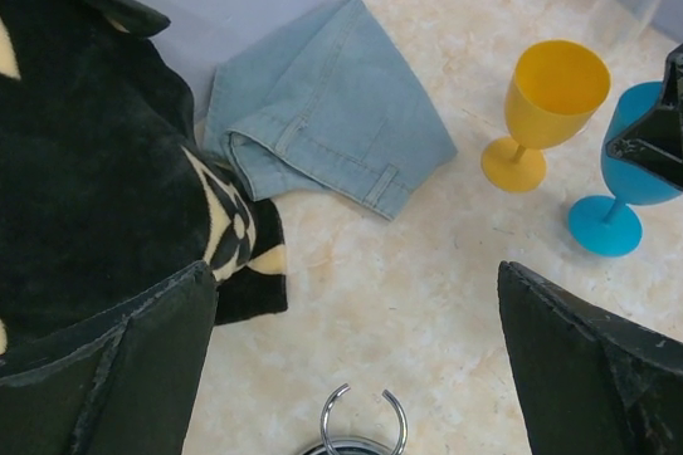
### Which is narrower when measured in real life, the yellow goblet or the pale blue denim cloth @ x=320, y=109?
the yellow goblet

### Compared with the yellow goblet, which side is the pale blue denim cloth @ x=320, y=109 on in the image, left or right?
left

